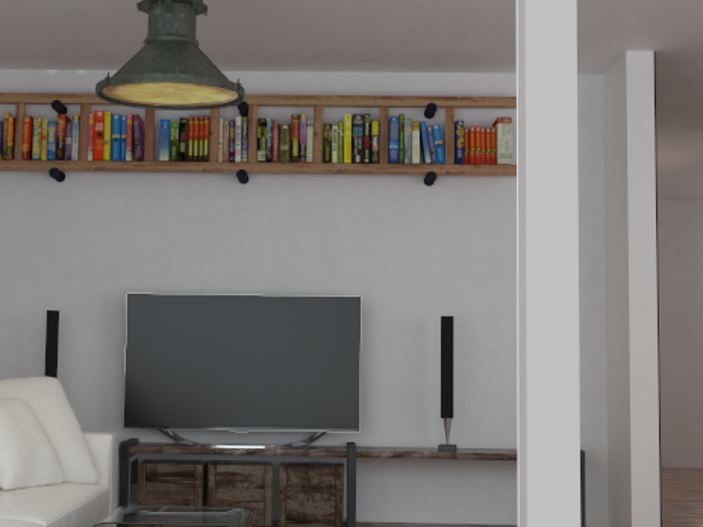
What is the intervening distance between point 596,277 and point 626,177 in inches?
27.5

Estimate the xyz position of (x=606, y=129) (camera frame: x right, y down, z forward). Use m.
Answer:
(1.36, -0.72, 7.27)

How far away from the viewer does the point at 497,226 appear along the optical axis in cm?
728

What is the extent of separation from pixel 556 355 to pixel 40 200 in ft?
17.8

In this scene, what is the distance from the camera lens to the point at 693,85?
765 cm

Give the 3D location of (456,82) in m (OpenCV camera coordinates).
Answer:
(0.57, -0.99, 7.33)

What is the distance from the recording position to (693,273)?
12902 mm

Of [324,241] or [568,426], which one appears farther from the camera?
[324,241]

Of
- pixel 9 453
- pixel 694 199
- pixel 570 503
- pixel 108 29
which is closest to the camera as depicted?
pixel 570 503

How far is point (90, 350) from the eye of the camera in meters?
7.19

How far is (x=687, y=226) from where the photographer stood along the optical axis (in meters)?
12.9

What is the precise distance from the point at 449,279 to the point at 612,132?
1.15 m

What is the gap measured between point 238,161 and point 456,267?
130 centimetres

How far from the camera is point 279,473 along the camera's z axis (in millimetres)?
6877

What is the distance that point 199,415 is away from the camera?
275 inches

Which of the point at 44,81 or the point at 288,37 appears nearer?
the point at 288,37

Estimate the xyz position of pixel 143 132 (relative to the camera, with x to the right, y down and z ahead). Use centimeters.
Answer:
(-113, -71, 722)

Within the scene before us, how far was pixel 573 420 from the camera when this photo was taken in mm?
2243

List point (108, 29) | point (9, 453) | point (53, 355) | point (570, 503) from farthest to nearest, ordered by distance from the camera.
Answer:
point (53, 355) → point (108, 29) → point (9, 453) → point (570, 503)

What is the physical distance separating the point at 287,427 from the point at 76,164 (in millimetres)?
1793

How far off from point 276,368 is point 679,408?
6.79 metres

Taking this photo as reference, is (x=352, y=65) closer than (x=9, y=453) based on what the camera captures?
No

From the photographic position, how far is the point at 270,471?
6.87 m
